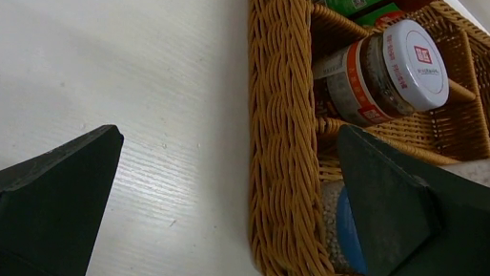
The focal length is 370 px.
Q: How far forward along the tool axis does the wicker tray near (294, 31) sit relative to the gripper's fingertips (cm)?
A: around 10.2 centimetres
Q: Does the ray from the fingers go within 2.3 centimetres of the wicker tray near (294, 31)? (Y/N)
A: N
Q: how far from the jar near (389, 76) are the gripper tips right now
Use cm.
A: around 13.2 centimetres
